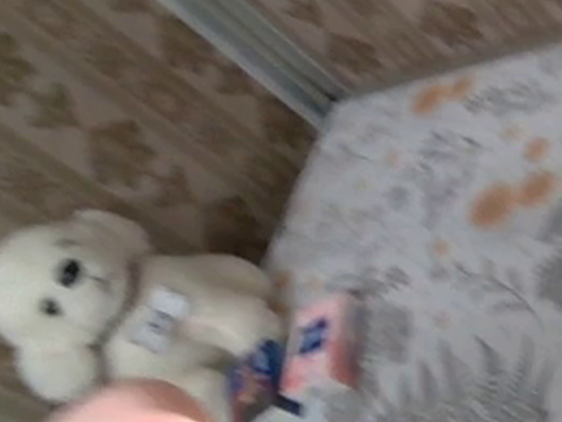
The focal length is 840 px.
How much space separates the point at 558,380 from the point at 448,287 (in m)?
0.136

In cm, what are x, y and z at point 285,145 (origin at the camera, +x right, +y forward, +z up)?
(0.7, 94.6, 7.3)

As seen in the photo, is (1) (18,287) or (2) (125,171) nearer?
(1) (18,287)

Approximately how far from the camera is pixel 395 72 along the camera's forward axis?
874 mm

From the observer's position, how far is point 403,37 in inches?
32.43

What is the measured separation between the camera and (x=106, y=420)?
17.1cm

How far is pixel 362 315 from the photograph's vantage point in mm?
669

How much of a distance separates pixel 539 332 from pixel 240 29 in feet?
1.658

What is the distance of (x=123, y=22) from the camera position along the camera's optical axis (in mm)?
845

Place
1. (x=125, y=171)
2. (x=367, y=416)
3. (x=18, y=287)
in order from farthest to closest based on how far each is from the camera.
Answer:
(x=125, y=171), (x=18, y=287), (x=367, y=416)

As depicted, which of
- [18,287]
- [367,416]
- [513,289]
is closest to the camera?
[513,289]

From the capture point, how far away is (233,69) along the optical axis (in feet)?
2.995

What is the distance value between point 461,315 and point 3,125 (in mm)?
436

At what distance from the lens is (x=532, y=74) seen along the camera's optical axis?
67.0 cm

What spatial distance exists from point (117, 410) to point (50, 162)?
65.4cm

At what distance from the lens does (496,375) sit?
0.533 m

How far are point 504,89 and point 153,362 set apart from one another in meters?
0.366

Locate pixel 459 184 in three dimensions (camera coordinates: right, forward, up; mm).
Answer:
(144, 669, 22)

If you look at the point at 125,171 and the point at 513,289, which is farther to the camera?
the point at 125,171

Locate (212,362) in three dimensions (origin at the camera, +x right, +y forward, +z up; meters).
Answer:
(-0.055, 0.745, -0.128)

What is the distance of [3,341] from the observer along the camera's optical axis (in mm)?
764

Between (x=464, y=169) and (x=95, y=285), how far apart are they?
0.991 feet
